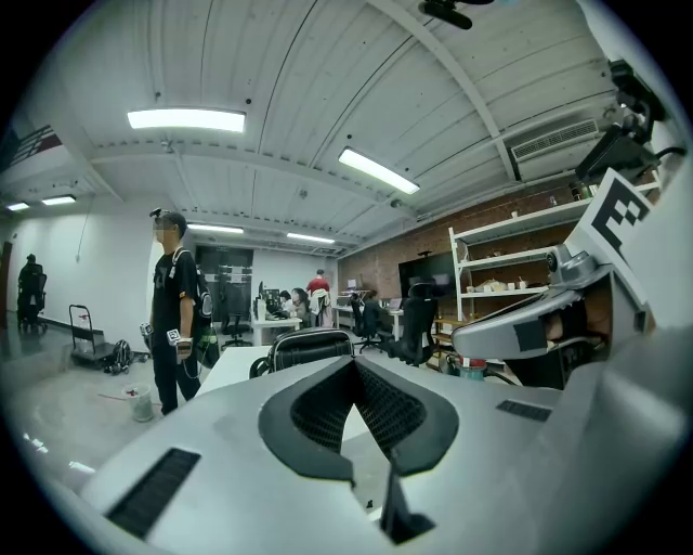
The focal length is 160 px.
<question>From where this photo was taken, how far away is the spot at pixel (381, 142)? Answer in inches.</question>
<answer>61 inches</answer>
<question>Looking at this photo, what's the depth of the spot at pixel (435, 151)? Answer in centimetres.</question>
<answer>157 centimetres</answer>
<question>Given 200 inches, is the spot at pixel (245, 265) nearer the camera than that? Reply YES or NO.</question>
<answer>YES</answer>
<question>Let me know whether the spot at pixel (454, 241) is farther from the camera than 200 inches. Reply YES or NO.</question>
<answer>NO</answer>
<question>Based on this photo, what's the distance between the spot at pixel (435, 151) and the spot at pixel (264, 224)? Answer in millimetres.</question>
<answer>3492 millimetres</answer>
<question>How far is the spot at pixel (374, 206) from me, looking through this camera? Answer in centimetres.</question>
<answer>293 centimetres</answer>
